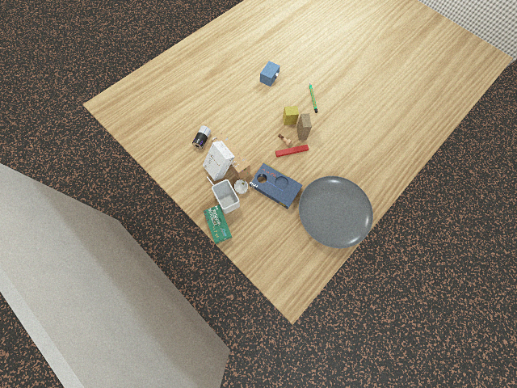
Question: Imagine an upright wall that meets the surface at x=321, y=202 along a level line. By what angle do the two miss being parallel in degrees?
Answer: 90

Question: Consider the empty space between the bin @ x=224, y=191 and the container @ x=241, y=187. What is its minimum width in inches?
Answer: 0.3

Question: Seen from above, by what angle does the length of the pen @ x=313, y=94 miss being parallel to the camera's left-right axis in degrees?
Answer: 83

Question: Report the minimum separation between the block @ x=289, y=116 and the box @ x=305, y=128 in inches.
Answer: 0.5

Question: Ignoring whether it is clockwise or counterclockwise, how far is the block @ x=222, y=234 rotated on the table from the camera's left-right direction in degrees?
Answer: 67

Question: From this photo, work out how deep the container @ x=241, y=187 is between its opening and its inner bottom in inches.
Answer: 0.5

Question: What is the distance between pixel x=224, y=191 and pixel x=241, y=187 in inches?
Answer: 2.0

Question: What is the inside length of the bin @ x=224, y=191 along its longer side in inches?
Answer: 2.6

